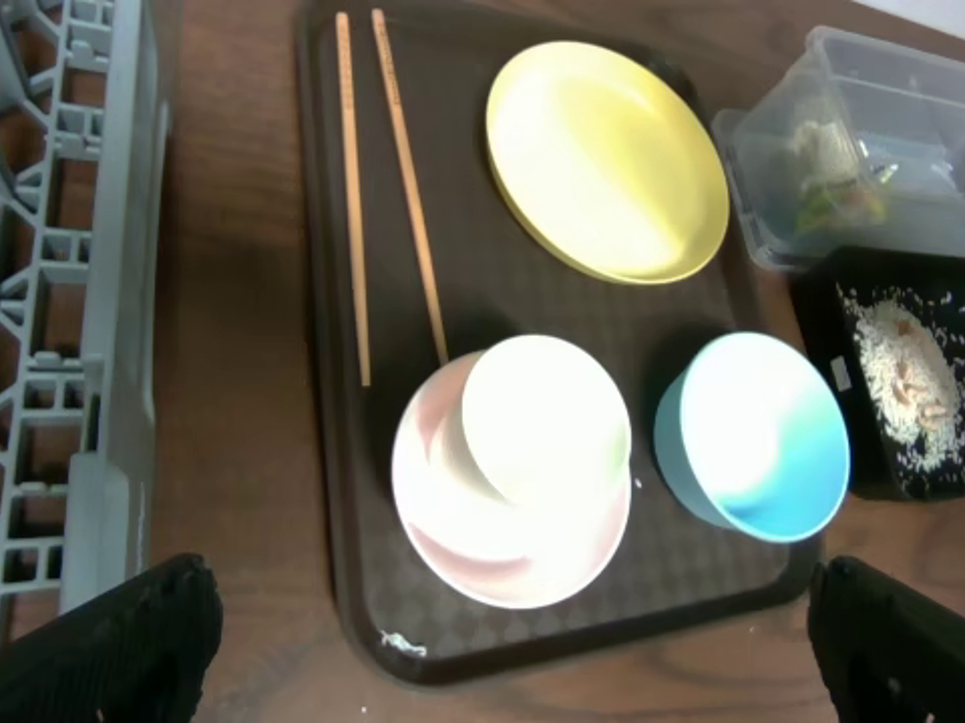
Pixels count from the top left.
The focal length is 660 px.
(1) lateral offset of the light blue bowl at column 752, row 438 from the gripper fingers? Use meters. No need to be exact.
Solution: Around 0.15m to the right.
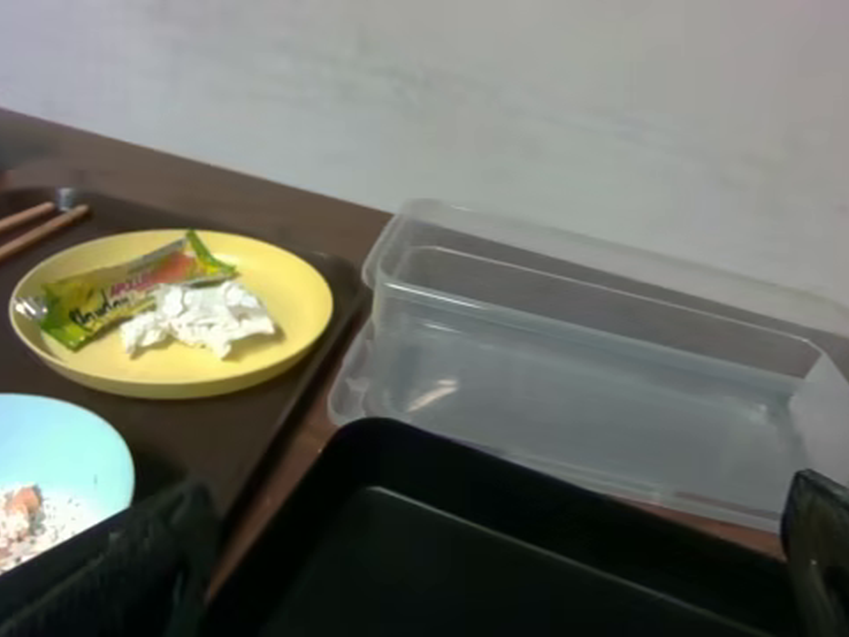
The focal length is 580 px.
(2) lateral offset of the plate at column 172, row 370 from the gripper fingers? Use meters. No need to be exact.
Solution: Around 0.19m to the left.
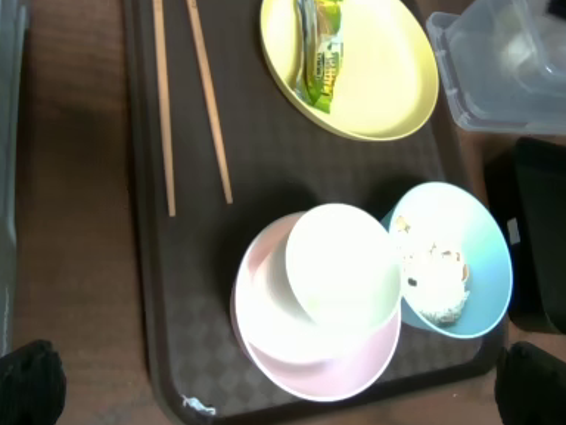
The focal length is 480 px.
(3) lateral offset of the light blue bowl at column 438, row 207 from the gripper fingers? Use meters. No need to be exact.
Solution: Around 0.14m to the right.
